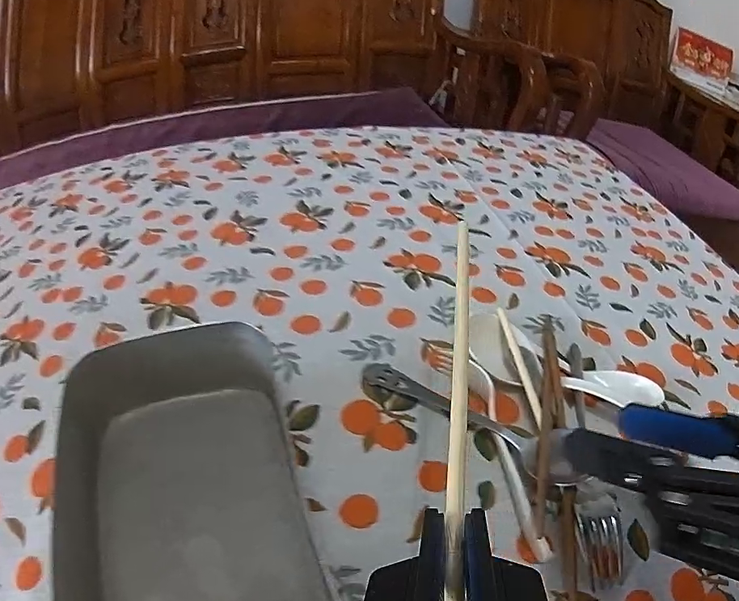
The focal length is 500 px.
Of the spot at pixel 391,294 and the spot at pixel 140,556, which one is farther from the camera?
Answer: The spot at pixel 391,294
Of the spot at pixel 517,2 and the spot at pixel 368,522, which one is farther from the camera?
Answer: The spot at pixel 517,2
Of the spot at pixel 517,212 and the spot at pixel 597,514, which one is farther from the camera?
Answer: The spot at pixel 517,212
The spot at pixel 391,294 is how far from the spot at pixel 368,522?
Answer: Approx. 7.7 in
What depth does the camera see the spot at pixel 211,536 at?
Answer: Approx. 9.0 in
